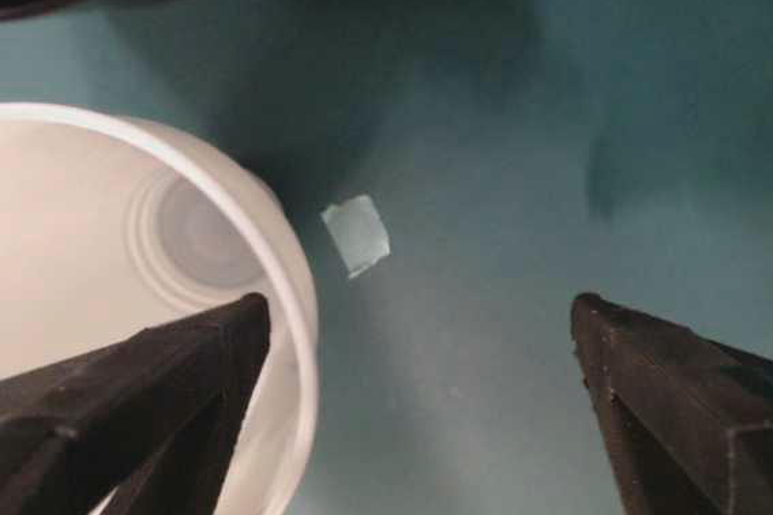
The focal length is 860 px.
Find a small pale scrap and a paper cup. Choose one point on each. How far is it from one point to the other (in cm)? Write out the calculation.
Small pale scrap: pixel (356, 236), depth ≈ 19.2 cm
Paper cup: pixel (82, 305), depth ≈ 17.7 cm
Offset across the image ≈ 5.8 cm
Depth offset = 19.2 − 17.7 = 1.5 cm
Straight-line distance = √(offset across the image² + depth offset²) = √(5.8² + 1.5²) = 6.0 cm
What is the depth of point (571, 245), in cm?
18.9
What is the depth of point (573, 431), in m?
0.203
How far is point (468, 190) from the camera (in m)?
0.187
